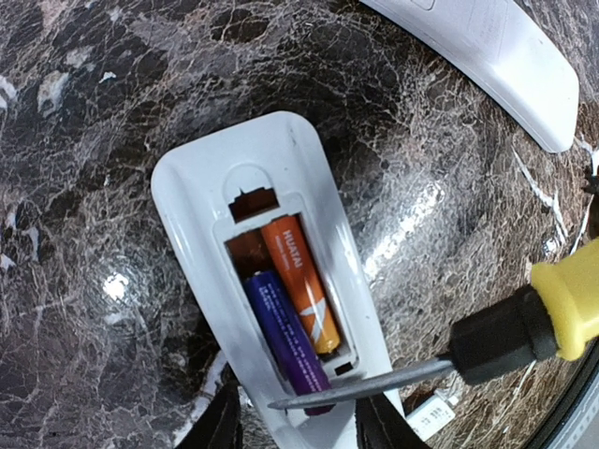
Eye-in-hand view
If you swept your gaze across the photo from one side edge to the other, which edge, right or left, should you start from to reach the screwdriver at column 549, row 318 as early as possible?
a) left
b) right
b
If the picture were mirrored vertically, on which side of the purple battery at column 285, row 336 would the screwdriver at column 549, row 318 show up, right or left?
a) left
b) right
b
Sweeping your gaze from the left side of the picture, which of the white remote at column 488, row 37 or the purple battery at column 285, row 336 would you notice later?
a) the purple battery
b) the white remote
b
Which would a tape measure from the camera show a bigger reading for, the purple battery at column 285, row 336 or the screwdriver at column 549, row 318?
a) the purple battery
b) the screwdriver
a
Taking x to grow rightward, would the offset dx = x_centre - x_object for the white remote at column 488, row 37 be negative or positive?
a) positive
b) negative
b
